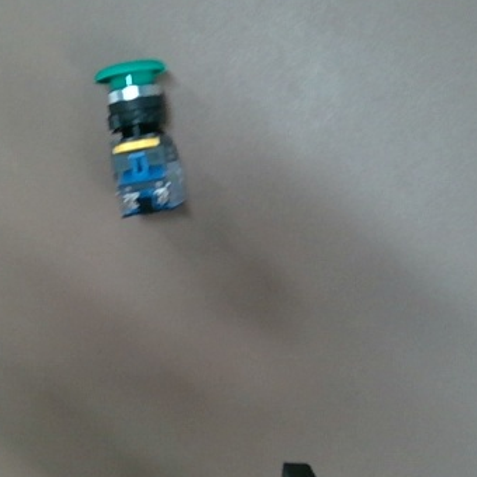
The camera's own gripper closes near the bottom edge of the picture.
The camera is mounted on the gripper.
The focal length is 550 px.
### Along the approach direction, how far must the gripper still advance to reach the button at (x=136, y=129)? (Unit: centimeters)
13.5cm

